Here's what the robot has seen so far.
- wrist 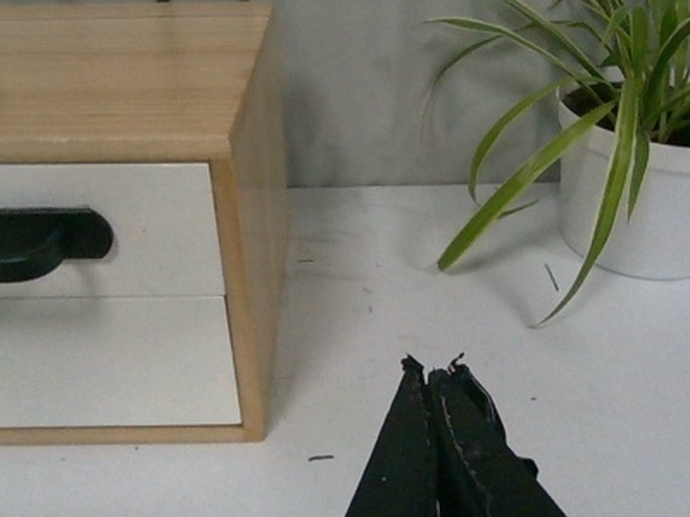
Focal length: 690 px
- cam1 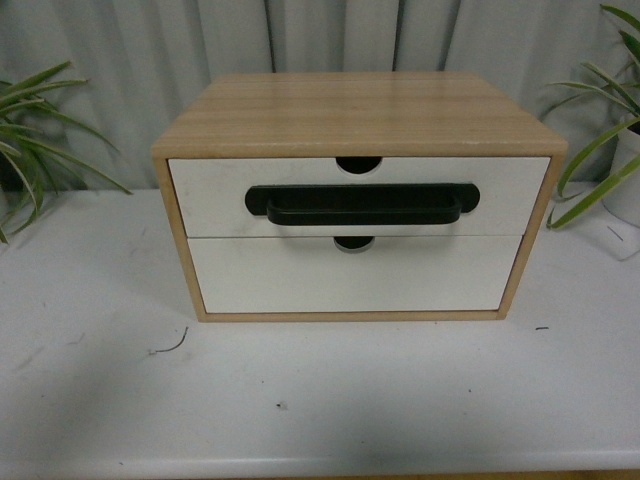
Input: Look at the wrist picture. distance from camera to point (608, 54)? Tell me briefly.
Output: Depth: 60.1 cm.
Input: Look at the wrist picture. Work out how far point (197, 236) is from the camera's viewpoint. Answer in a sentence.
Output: The camera is 34.5 cm from point (197, 236).
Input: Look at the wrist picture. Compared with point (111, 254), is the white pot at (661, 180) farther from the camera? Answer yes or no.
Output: yes
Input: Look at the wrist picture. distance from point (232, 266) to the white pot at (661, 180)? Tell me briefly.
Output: About 33.5 cm apart.
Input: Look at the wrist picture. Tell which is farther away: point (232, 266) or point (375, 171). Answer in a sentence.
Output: It would be point (375, 171).
